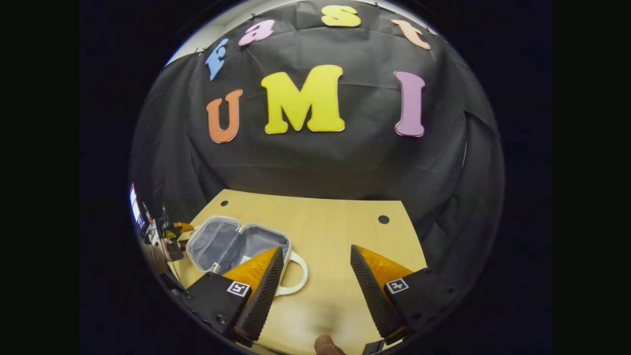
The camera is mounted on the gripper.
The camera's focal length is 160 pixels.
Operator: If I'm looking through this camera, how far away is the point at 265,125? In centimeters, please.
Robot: Roughly 62.6 centimeters from the viewpoint.
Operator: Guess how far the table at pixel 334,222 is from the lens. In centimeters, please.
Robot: It's 61.8 centimeters away.
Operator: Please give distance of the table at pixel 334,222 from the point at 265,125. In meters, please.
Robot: About 0.543 meters, straight-line.
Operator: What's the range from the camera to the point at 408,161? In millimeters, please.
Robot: Estimated at 619 millimeters.
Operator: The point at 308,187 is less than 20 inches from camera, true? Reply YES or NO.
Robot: NO.
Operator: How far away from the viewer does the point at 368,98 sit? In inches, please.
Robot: About 19.6 inches from the camera.
